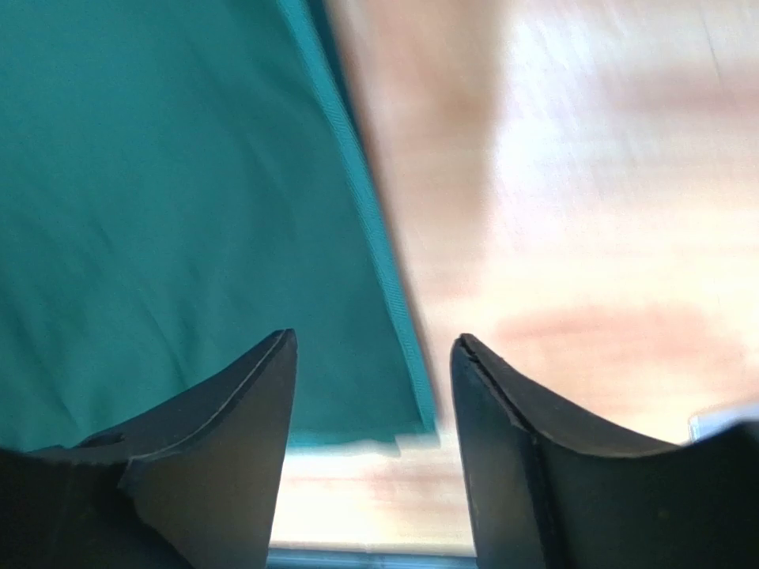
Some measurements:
**Question:** Along the line the hand is pointing, how far ahead of the fingertips does the cloth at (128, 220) lie? (in centimetres)
**Answer:** 7.8 cm

**Question:** Say whether the arm needs to shift left or right to align with the cloth.
**Answer:** left

